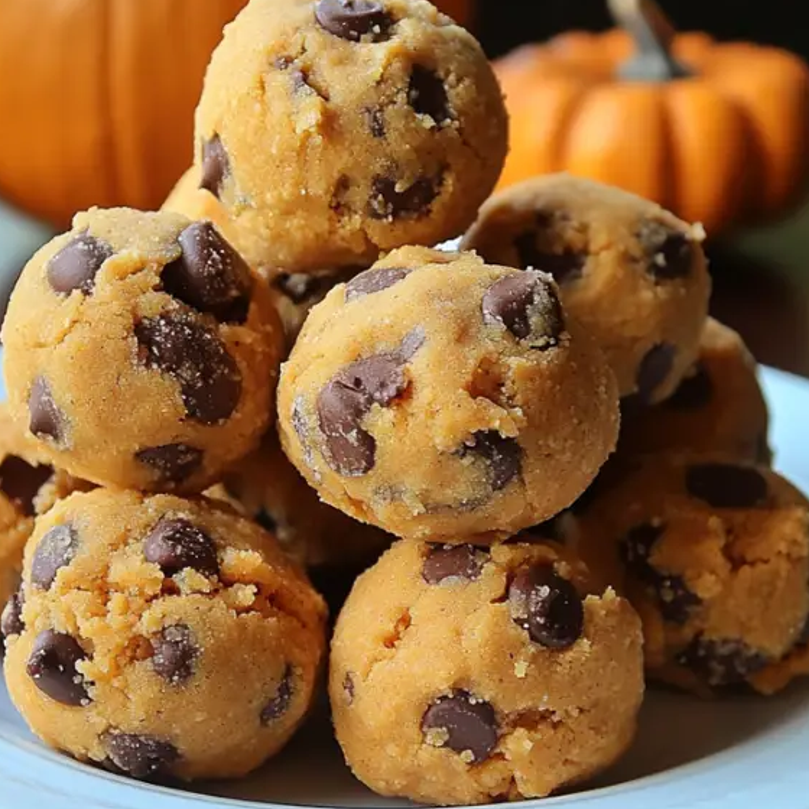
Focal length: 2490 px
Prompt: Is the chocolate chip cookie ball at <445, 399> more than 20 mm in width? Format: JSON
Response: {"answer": true}

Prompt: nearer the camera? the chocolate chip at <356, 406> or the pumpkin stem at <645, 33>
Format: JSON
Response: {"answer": "chocolate chip"}

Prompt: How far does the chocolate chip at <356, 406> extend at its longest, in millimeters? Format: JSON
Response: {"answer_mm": 15}

